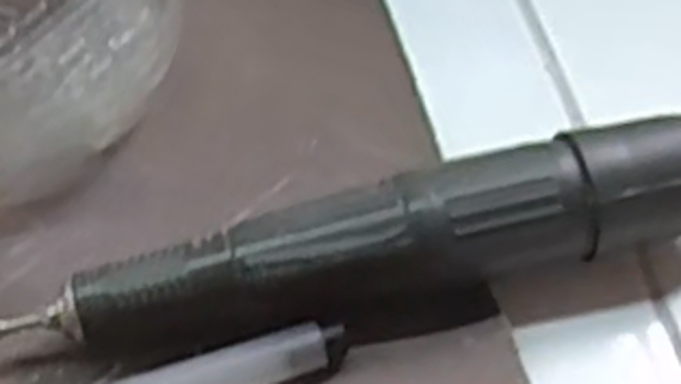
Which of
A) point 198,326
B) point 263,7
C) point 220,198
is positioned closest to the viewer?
point 198,326

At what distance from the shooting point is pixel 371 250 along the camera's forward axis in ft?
0.850

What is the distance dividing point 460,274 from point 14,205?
10.6 cm

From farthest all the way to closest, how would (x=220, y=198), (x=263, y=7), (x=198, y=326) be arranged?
(x=263, y=7) → (x=220, y=198) → (x=198, y=326)

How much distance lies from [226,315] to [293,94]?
0.077 metres

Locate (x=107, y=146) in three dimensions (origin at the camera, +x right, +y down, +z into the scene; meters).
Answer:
(-0.055, -0.011, 0.301)

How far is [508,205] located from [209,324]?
67 millimetres

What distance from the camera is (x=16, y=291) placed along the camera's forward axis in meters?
0.280

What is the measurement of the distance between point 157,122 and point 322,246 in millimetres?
69

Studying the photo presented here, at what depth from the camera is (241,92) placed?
31.6cm

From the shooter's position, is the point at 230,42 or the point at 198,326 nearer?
the point at 198,326

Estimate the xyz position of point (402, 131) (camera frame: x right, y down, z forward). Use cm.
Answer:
(1.5, -1.5, 30.9)

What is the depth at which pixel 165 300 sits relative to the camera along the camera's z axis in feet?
0.844

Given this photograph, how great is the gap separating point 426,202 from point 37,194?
0.094 m

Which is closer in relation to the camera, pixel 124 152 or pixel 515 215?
pixel 515 215

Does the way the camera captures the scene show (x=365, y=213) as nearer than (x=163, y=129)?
Yes

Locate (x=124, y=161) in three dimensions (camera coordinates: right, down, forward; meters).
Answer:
(-0.051, -0.007, 0.301)

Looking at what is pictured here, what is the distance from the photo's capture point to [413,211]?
261 millimetres

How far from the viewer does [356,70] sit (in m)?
0.321

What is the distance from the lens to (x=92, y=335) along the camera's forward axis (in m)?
0.256

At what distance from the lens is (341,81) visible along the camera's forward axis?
0.320 meters

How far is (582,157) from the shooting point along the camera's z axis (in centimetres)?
26.8

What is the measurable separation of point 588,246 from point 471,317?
30 millimetres
